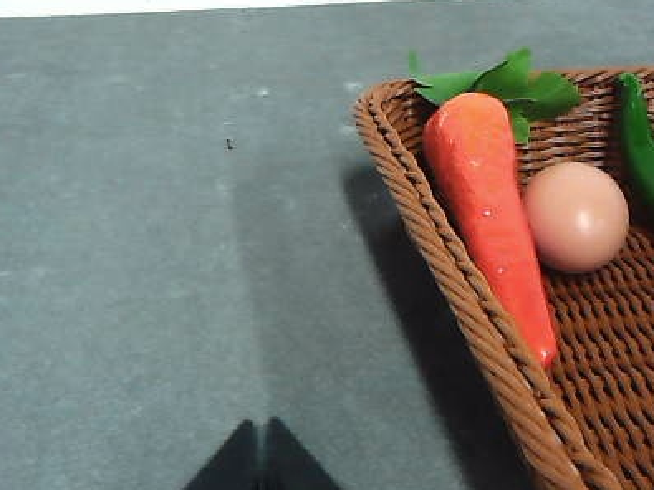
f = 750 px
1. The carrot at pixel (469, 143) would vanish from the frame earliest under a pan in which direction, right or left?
left
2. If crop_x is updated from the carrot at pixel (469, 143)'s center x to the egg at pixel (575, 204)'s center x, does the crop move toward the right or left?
right
